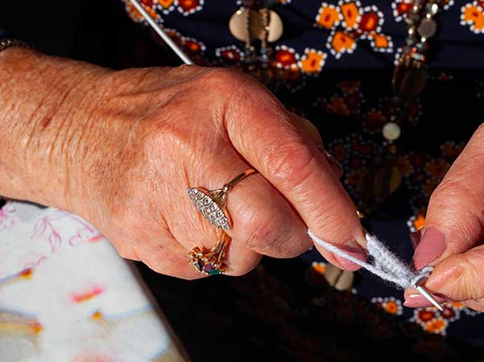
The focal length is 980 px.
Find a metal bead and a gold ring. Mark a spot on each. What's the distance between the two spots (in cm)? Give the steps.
Metal bead: at (254, 26), depth ≈ 46.7 cm
Gold ring: at (217, 201), depth ≈ 37.2 cm
Difference across the image ≈ 8.6 cm
Depth difference = 46.7 - 37.2 = 9.5 cm
Straight-line distance = √(difference across the image² + depth difference²) = √(8.6² + 9.5²) = 12.8 cm
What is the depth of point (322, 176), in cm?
37.1
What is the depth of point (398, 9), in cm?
46.3
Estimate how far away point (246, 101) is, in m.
0.38
